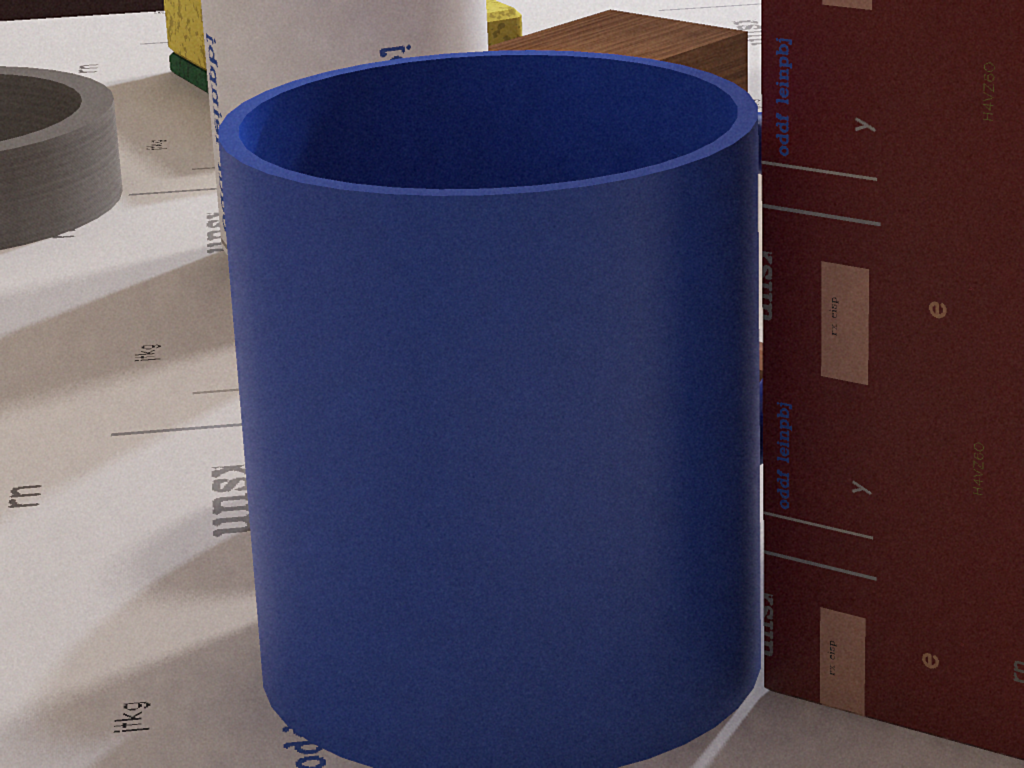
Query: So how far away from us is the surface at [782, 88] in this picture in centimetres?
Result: 36.6
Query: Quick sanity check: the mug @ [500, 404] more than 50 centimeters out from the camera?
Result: no
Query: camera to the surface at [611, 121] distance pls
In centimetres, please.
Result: 41.7
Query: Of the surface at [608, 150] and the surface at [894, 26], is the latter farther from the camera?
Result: no
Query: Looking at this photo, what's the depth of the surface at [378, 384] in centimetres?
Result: 36.1
